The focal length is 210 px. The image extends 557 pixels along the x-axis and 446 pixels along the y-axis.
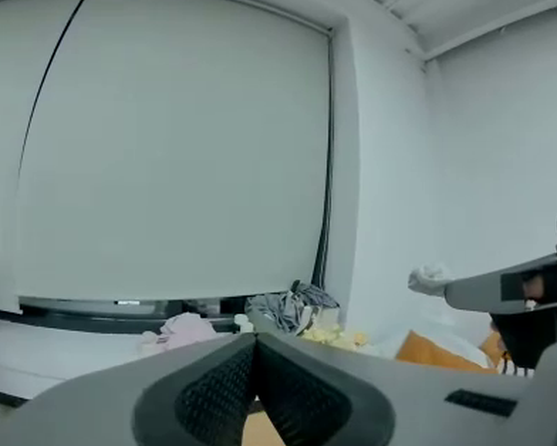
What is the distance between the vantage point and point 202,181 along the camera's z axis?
923mm

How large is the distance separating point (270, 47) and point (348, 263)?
52.22 inches

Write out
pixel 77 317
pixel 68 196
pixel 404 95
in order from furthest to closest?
pixel 404 95 → pixel 77 317 → pixel 68 196

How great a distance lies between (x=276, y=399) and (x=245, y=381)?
1.7 cm

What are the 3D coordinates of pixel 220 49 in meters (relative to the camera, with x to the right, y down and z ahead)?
(-0.287, -0.946, 0.957)

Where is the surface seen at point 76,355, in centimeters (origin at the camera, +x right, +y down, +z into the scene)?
(-81.9, 54.6, 56.2)

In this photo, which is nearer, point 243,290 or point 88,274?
point 88,274

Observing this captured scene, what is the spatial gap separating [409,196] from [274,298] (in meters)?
1.05

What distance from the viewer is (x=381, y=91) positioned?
1.20 m

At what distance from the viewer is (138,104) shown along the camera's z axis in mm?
781

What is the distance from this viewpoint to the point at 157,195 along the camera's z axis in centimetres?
82.8

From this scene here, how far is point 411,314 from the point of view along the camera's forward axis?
1.31 m

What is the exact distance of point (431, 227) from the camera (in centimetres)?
141.5

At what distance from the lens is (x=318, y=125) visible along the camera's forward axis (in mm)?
1245

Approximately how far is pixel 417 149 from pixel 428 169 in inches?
7.38

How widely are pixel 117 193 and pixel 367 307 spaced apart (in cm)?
134.4

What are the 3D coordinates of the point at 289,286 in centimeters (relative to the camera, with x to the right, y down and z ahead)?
(6.1, 34.6, 114.4)

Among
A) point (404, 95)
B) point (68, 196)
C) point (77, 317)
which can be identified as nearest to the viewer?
point (68, 196)

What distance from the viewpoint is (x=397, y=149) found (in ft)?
4.05

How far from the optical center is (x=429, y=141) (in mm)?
1454

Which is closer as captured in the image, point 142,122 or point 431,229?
point 142,122

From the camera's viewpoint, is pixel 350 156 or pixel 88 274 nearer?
pixel 88 274

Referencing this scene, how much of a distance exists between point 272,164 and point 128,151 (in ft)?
2.24
